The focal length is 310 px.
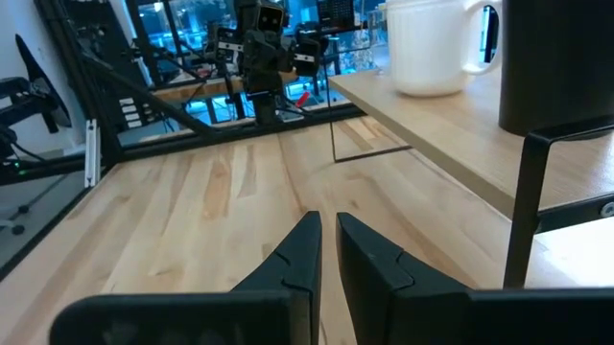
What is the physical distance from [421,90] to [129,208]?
1.541 ft

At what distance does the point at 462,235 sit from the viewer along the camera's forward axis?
0.338 m

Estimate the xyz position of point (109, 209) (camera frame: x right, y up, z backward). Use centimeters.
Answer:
(-32.3, -6.1, -51.3)

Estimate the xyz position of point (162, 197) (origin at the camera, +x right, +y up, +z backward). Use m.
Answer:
(-0.241, -0.043, -0.525)

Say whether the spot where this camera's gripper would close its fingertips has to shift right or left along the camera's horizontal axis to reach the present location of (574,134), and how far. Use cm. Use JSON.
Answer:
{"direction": "right", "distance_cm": 9.1}

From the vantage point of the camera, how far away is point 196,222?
43.8 cm

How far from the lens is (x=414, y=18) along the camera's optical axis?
0.860ft

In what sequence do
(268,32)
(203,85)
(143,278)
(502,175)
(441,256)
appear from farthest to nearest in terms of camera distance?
1. (203,85)
2. (268,32)
3. (143,278)
4. (441,256)
5. (502,175)

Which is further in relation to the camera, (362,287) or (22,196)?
(22,196)

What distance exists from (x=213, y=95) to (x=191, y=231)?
52.68 inches

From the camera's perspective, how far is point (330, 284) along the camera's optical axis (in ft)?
0.996

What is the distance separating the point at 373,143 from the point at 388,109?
1.058ft

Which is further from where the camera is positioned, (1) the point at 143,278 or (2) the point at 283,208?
(2) the point at 283,208

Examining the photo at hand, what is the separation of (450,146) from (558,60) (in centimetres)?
7.1

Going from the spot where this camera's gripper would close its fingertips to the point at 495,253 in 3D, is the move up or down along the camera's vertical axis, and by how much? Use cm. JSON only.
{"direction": "down", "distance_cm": 6.1}

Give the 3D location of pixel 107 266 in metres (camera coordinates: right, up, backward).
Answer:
(-0.240, -0.114, -0.376)

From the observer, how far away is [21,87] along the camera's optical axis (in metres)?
0.769

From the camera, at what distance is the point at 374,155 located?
0.556 metres

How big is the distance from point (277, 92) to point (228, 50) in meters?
0.204

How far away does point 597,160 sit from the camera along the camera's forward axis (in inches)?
6.24

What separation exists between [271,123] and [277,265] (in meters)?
0.699

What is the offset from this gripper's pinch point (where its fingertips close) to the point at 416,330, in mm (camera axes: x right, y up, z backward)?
(8, -8, 57)

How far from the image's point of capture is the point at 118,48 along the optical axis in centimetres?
190.1

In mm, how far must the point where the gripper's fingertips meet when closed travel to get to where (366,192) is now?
348

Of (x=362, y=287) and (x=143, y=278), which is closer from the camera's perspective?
(x=362, y=287)

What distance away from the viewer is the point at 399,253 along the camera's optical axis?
0.249ft

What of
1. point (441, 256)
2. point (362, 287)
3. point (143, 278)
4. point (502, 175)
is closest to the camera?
point (362, 287)
